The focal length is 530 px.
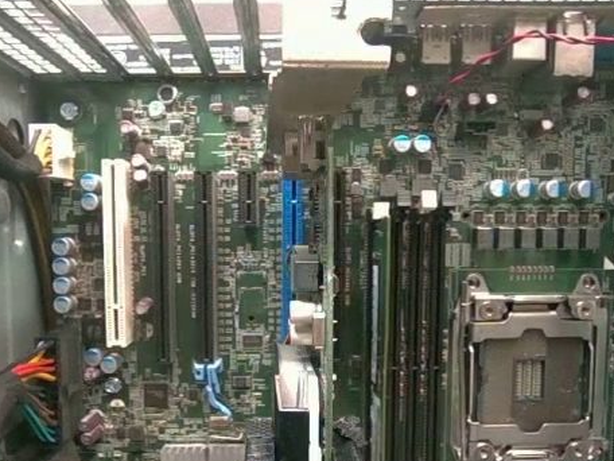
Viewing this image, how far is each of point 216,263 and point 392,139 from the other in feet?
0.332

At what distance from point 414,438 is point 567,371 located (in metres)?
0.082

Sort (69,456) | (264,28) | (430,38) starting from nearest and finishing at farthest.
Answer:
(264,28) < (69,456) < (430,38)

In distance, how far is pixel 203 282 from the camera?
25.0cm

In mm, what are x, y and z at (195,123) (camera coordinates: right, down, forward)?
(-53, -50, 252)

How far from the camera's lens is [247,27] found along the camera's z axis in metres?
0.194

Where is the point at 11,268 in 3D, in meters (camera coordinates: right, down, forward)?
(-0.129, 0.017, 0.223)

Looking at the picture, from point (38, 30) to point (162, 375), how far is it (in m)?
0.156

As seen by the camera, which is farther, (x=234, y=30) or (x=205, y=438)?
(x=205, y=438)

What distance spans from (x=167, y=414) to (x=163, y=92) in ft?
0.508

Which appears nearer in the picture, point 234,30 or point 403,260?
point 234,30

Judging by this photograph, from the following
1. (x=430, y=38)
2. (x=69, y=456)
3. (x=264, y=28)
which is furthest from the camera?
(x=430, y=38)

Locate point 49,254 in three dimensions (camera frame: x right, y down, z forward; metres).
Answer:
(-0.122, 0.011, 0.244)

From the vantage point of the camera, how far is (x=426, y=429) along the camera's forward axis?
10.04 inches

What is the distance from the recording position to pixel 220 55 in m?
0.225

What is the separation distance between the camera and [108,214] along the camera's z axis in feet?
0.781

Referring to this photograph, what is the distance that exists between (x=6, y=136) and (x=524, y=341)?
248 mm

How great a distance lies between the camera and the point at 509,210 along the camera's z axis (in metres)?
0.260

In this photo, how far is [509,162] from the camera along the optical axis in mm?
260

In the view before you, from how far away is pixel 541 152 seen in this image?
261mm

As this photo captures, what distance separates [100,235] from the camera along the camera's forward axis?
0.247 metres

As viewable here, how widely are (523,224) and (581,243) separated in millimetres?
28

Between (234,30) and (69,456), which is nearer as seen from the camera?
(234,30)
